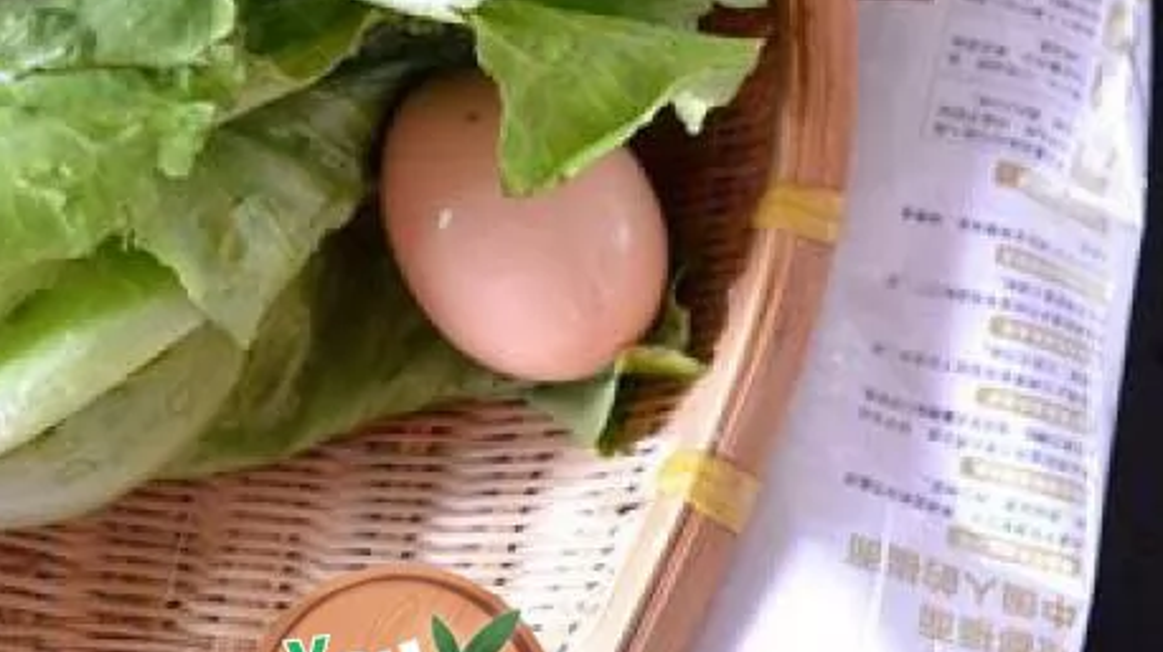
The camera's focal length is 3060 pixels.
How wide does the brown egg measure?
0.044 m

